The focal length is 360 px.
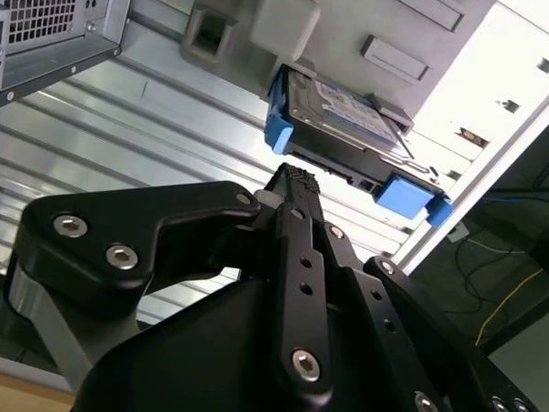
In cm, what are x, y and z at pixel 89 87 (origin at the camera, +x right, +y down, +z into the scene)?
(-17.5, -11.2, 33.7)

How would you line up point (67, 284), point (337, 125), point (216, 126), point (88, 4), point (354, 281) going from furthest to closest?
point (216, 126) → point (88, 4) → point (337, 125) → point (354, 281) → point (67, 284)

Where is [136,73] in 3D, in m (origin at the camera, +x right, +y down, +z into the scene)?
(-0.127, -0.122, 0.329)

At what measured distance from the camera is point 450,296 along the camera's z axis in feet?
5.14

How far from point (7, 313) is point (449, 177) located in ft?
1.28

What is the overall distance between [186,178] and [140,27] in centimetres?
14.9

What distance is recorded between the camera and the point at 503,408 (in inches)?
3.11

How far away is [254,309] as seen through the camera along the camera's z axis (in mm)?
81

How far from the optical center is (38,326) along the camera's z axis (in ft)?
0.23

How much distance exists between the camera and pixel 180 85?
33.4 cm

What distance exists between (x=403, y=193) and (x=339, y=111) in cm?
7.1

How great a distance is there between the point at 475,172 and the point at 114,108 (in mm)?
369

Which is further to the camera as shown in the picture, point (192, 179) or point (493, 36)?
point (192, 179)

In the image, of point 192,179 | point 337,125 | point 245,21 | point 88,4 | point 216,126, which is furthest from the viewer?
point 192,179

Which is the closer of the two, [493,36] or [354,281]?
[354,281]

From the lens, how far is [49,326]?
68 millimetres

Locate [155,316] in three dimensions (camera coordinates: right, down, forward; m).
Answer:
(-0.166, 0.154, 0.501)

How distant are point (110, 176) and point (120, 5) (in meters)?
0.17

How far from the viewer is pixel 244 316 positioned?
0.08 meters

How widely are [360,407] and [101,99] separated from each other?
0.36 m

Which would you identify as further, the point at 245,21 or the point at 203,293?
the point at 203,293

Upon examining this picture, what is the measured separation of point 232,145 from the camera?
1.198ft

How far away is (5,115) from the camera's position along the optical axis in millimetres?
354
